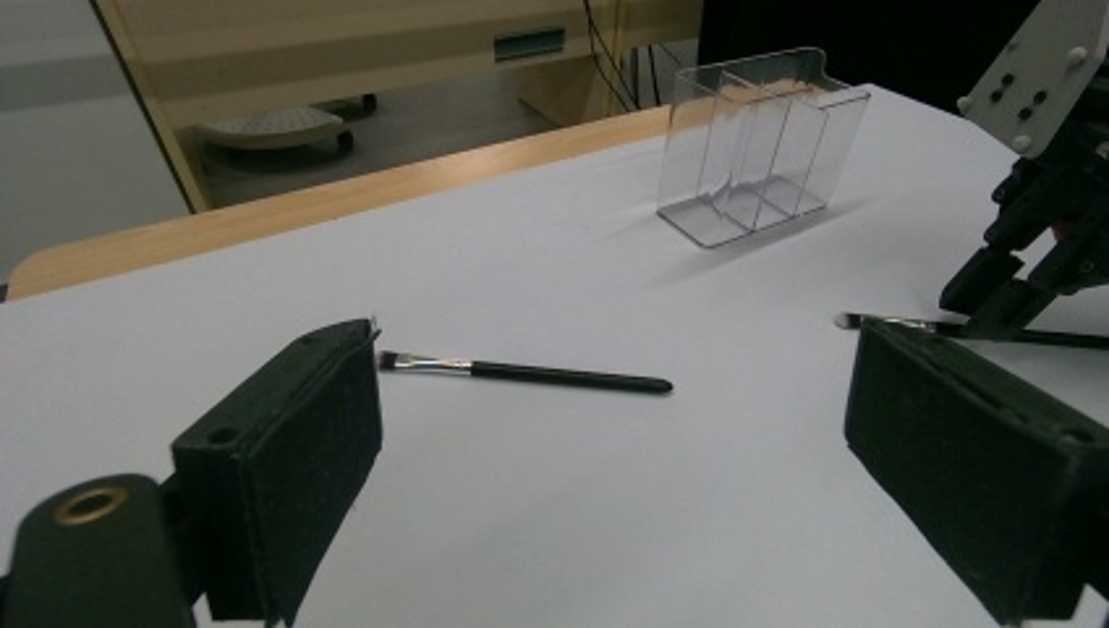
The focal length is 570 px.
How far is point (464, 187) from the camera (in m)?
0.445
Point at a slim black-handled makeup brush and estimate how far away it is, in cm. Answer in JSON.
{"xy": [391, 359], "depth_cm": 30.0}
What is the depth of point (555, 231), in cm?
40.1
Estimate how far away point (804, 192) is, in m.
0.404
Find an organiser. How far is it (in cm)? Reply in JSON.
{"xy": [765, 116], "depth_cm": 33.6}
